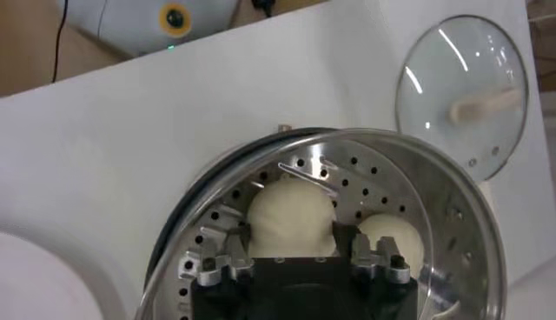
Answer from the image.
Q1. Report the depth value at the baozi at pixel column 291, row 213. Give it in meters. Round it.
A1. About 0.23 meters.

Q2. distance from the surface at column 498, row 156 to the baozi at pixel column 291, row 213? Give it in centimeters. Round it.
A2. About 49 centimeters.

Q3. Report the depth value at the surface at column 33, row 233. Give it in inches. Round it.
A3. About 13 inches.

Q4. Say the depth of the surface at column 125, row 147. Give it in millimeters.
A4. About 347 millimeters.

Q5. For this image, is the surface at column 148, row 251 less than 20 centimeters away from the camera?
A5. No.

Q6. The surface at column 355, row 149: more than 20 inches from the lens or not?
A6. No.

